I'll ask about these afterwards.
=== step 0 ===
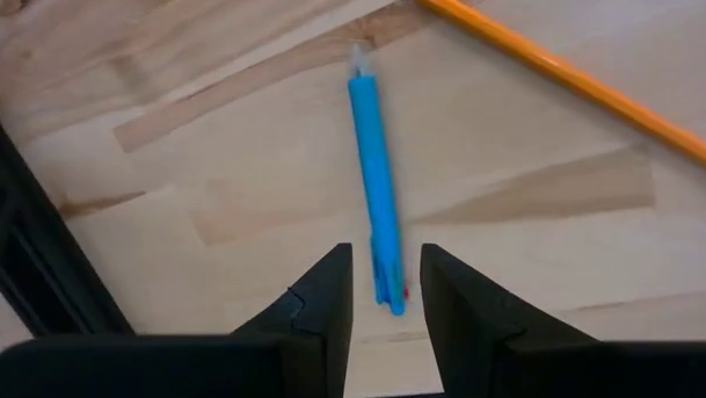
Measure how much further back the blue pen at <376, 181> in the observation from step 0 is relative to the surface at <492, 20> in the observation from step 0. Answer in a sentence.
The difference in camera distance, the blue pen at <376, 181> in the observation from step 0 minus the surface at <492, 20> in the observation from step 0, is 31mm.
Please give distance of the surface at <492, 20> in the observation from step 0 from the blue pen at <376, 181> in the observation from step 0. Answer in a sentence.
The Euclidean distance from the surface at <492, 20> in the observation from step 0 to the blue pen at <376, 181> in the observation from step 0 measures 89mm.
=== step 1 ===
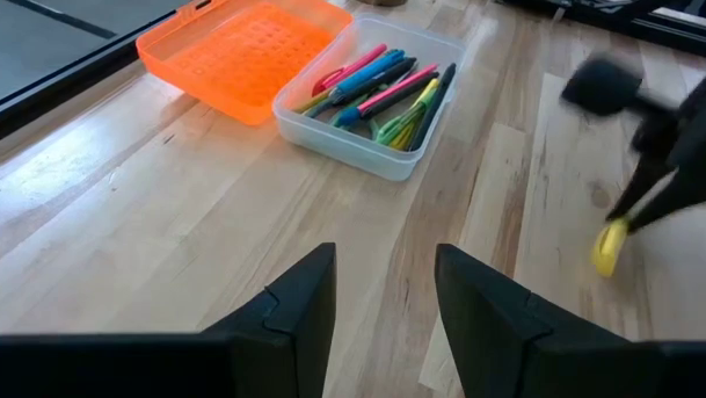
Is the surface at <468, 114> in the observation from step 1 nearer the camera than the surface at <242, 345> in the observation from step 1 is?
no
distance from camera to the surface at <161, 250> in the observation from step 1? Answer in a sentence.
The distance from the camera to the surface at <161, 250> in the observation from step 1 is 254mm.
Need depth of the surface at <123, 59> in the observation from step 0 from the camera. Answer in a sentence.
From where the picture was taken, the surface at <123, 59> in the observation from step 0 is about 208mm away.
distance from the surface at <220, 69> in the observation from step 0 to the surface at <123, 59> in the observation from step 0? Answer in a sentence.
The surface at <220, 69> in the observation from step 0 and the surface at <123, 59> in the observation from step 0 sit about 60mm from each other.
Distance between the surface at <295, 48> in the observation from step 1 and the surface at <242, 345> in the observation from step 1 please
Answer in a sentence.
The distance separating the surface at <295, 48> in the observation from step 1 and the surface at <242, 345> in the observation from step 1 is roughly 428mm.
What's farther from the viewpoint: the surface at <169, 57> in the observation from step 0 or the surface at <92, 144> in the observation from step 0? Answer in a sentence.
Checking the surface at <169, 57> in the observation from step 0 against the surface at <92, 144> in the observation from step 0, the farther from the camera turns out to be the surface at <92, 144> in the observation from step 0.
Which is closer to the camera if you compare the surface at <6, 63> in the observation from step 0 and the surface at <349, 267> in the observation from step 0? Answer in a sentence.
Between the surface at <6, 63> in the observation from step 0 and the surface at <349, 267> in the observation from step 0, the lens is nearest to the surface at <349, 267> in the observation from step 0.
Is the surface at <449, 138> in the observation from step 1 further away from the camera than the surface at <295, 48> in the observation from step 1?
no
